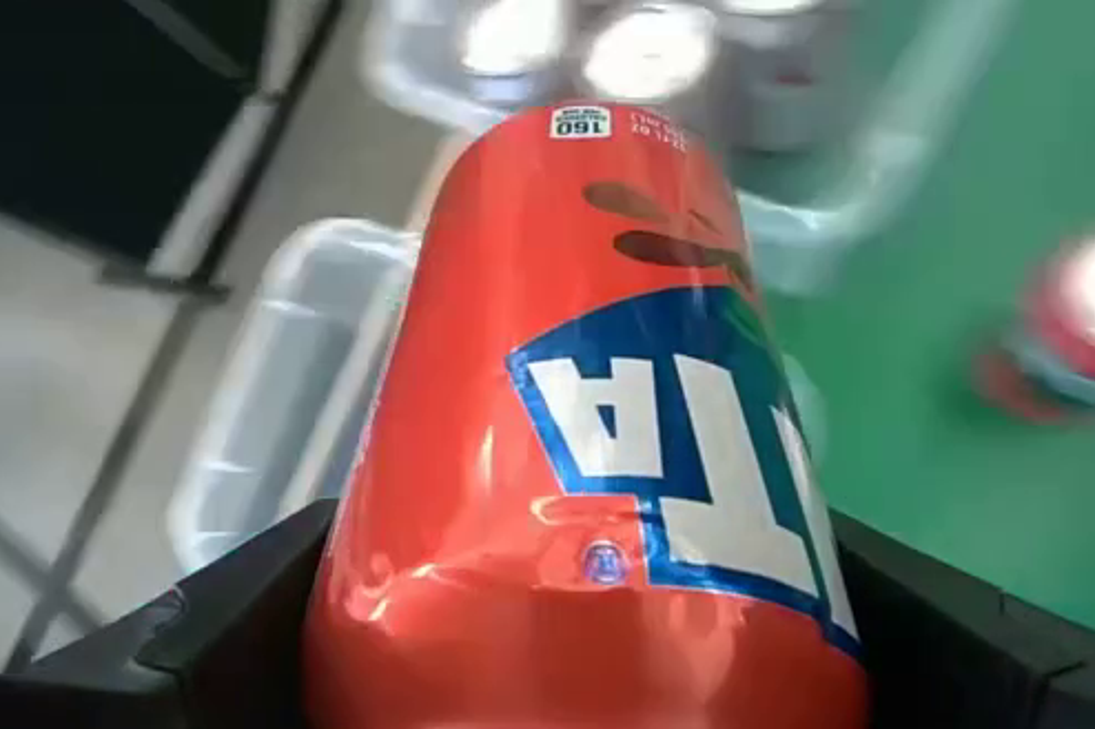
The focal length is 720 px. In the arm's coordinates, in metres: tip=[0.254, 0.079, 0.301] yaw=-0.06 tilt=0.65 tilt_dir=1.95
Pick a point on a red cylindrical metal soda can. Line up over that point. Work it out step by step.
Red cylindrical metal soda can: at (584, 632)
Going straight down, the gripper lands at: (564, 531)
Offset right in the picture ~ 0.012 m
Offset up in the picture ~ -0.011 m
Picture right, in the arm's axes = (cos(yaw), sin(yaw)) = (cos(-0.06), sin(-0.06)) = (0.998, -0.060)
Picture up, in the arm's axes = (-sin(yaw), cos(yaw)) = (0.060, 0.998)
Move = offset right * picture right + offset up * picture up = 0.012 * (0.998, -0.060) + (-0.011) * (0.060, 0.998) = (0.011, -0.012) m
Goal = tip + move = (0.254, 0.079) + (0.011, -0.012) = (0.265, 0.067) m
Distance to move = sqrt(0.011**2 + (-0.012)**2) = 0.016 m
Lined up to begin with (within 0.02 m)? 0.016 < 0.02, so yes
